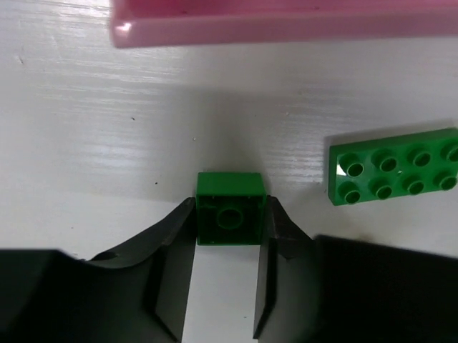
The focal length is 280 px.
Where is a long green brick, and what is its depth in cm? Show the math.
Location: (393, 174)
Endpoints: (388, 136), (398, 196)
Size in the image = sqrt((398 - 388)^2 + (196 - 136)^2) = 61 px
Physical size ≈ 3.2 cm
Distance = focal length * physical size / size in the image = 280 * 3.2 / 61 = 14.7 cm
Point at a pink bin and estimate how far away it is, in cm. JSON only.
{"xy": [285, 25], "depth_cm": 11.3}
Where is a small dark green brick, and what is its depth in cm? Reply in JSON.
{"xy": [230, 218], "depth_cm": 13.6}
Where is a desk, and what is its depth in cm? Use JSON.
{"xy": [107, 128], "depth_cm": 13.1}
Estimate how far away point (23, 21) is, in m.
0.109
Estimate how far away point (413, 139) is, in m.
0.134
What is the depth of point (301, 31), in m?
0.114
